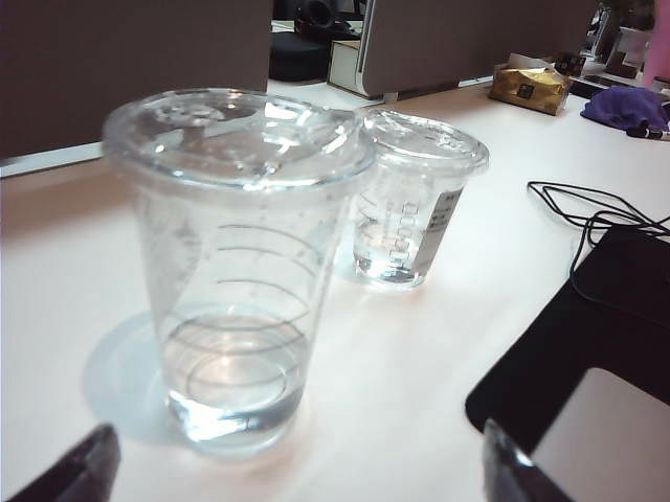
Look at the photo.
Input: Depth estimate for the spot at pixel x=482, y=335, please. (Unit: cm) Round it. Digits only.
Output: 33
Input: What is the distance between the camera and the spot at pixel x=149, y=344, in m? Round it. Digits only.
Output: 0.28
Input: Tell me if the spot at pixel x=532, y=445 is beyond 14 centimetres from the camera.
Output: Yes
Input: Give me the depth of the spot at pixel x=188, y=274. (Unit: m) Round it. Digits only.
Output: 0.17
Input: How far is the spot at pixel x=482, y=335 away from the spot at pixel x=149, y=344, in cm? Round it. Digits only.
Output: 22
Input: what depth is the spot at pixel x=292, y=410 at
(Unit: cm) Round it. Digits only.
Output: 25
